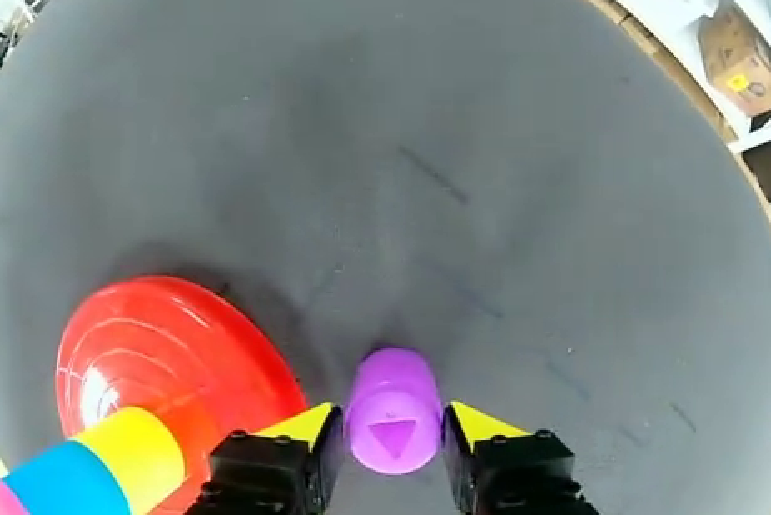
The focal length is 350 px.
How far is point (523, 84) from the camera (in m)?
0.160
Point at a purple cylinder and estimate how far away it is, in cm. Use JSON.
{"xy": [395, 414], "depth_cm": 9.6}
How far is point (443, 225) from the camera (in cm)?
15.8
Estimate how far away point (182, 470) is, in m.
0.126
